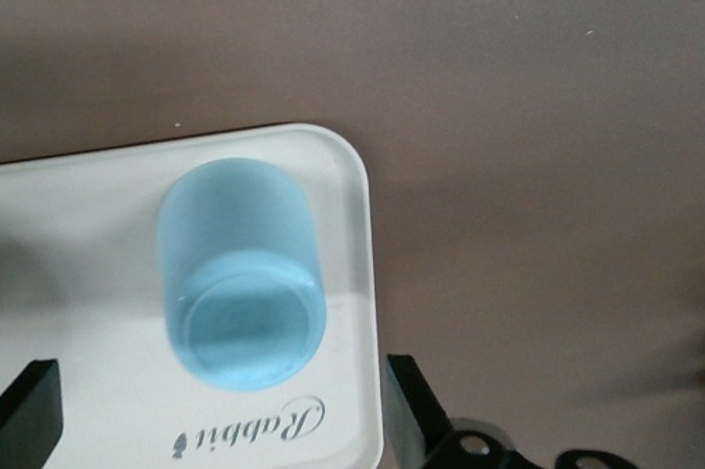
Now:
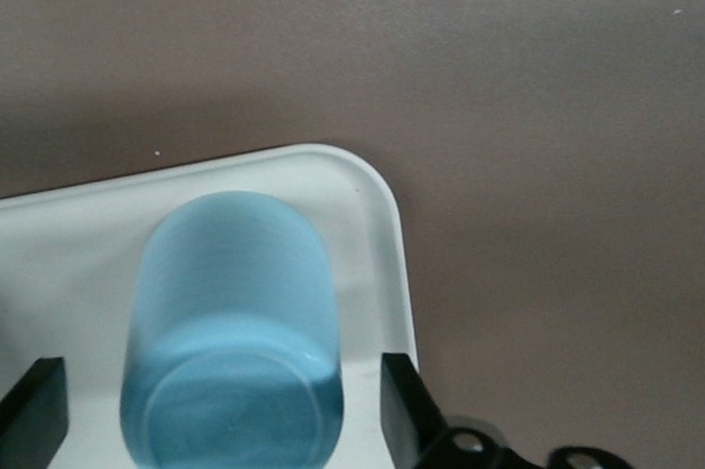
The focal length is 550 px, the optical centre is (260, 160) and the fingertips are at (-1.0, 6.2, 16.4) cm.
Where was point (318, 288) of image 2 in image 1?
[307, 235]
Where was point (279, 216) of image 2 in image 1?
[275, 179]
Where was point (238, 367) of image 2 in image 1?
[256, 285]
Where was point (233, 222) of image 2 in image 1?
[242, 183]
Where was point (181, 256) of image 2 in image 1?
[204, 208]
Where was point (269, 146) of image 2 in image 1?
[267, 123]
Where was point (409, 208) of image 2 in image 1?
[375, 176]
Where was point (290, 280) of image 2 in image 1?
[290, 227]
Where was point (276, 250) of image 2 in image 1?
[275, 205]
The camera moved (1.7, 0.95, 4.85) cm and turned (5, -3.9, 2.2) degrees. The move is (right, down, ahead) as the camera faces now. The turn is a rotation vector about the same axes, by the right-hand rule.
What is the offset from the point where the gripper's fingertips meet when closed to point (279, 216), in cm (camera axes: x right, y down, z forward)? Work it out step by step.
Match in image 1: (275, 179)
Lens distortion: small
Without the rotation = (275, 179) rotated by (-5, 3.9, -2.2) degrees = (314, 226)
Parallax in x = 314 - 279 = 35 px
Pixels from centre = 314 - 260 = 54 px
Depth = (focal length * move right - pixels from centre * move ahead) / parallax = (550 * 1.7 - 54 * 4.85) / 35 = (935 - 261.9) / 35 = 673.1 / 35 = 19.2 cm
Right of the camera = (x - centre x) * depth / focal length = (279 - 260) * 19.2 / 550 = 0.7 cm
Down from the camera = (y - centre y) * depth / focal length = (216 - 160) * 19.2 / 550 = 2.0 cm
Offset = (right, down, depth) - fingertips = (0.7, 2.0, 19.2) - (-1.0, 6.2, 16.4) = (1.7, -4.2, 2.8) cm
Would the fingertips close on that exact spot? no
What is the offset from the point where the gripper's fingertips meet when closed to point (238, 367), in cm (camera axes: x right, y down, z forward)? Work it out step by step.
Match in image 1: (256, 285)
Lens distortion: small
Without the rotation = (256, 285) rotated by (-5, 3.9, -2.2) degrees = (300, 336)
Parallax in x = 300 - 238 = 62 px
Pixels from centre = 300 - 260 = 40 px
Depth = (focal length * move right - pixels from centre * move ahead) / parallax = (550 * 1.7 - 40 * 4.85) / 62 = (935 - 194) / 62 = 741 / 62 = 12.0 cm
Right of the camera = (x - centre x) * depth / focal length = (238 - 260) * 12.0 / 550 = -0.5 cm
Down from the camera = (y - centre y) * depth / focal length = (367 - 160) * 12.0 / 550 = 4.5 cm
Offset = (right, down, depth) - fingertips = (-0.5, 4.5, 12.0) - (-1.0, 6.2, 16.4) = (0.5, -1.7, -4.4) cm
Would the fingertips close on that exact spot? no
